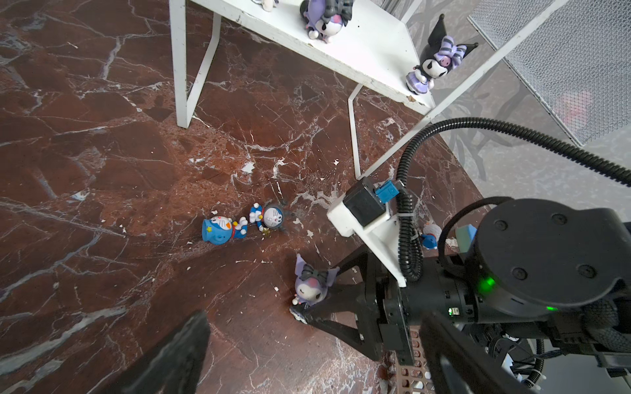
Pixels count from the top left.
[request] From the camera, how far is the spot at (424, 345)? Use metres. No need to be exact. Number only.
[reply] 0.09
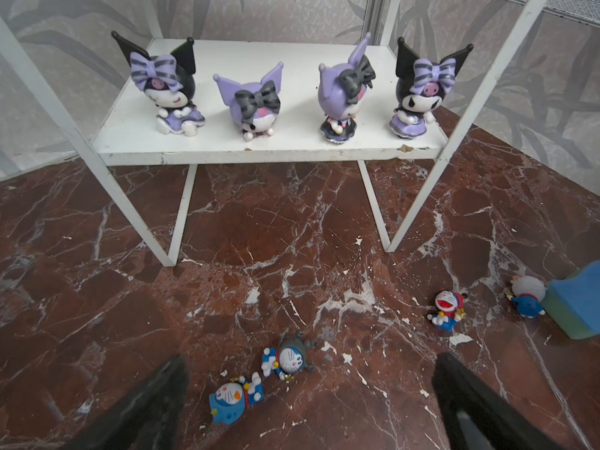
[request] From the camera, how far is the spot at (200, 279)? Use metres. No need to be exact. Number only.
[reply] 0.31
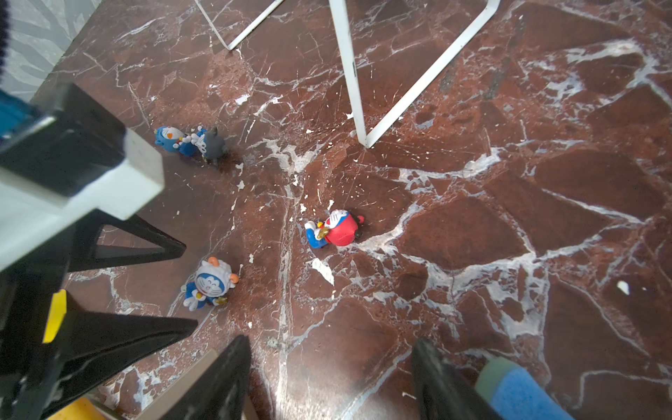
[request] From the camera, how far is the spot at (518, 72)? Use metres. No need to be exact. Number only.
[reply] 0.22
